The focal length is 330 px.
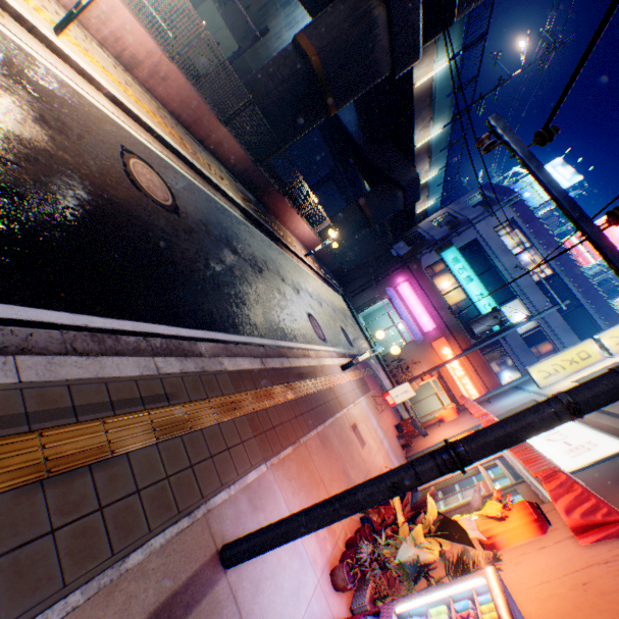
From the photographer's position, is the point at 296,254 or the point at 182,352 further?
the point at 296,254

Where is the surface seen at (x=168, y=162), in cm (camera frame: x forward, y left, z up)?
(817, 354, 368)

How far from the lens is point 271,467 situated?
4642 mm

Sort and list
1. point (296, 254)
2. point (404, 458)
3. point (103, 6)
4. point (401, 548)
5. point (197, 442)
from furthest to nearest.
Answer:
point (296, 254) > point (404, 458) > point (103, 6) > point (401, 548) > point (197, 442)

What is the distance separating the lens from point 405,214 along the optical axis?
1400 inches

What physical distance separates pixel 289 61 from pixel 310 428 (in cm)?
1328

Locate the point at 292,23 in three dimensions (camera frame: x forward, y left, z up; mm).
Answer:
(19912, 1073, 17334)

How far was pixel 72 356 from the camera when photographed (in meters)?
2.84

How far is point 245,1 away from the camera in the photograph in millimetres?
17801

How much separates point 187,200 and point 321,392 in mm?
5843

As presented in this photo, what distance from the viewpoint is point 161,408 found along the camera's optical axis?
3419mm

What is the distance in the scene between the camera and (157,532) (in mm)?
2674

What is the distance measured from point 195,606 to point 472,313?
27738 mm

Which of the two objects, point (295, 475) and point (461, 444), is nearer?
point (461, 444)

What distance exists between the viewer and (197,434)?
368cm

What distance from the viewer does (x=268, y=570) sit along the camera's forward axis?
3.54 m

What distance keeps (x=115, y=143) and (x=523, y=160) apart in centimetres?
675

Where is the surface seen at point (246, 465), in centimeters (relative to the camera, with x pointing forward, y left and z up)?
(416, 81, -200)

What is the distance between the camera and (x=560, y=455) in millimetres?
7736

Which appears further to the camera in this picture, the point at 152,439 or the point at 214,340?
the point at 214,340

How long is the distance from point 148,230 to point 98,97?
11.4 ft

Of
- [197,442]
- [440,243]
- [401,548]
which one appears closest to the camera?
[197,442]

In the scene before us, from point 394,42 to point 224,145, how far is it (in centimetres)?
802
